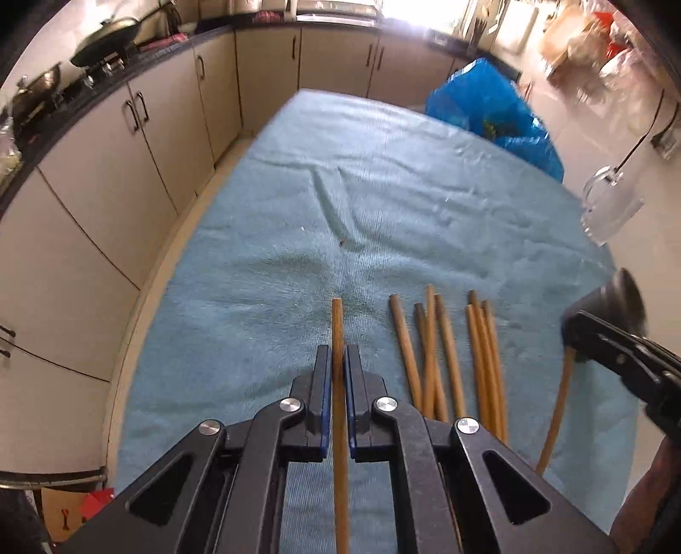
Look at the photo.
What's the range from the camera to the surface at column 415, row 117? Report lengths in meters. 0.368 meters
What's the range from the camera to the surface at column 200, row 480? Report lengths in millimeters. 44 millimeters
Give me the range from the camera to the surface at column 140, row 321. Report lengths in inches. 32.7 inches
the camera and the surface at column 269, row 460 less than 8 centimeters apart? yes
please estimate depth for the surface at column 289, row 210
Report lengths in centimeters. 23.4 centimeters
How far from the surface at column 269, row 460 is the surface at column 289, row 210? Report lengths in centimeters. 21.4 centimeters
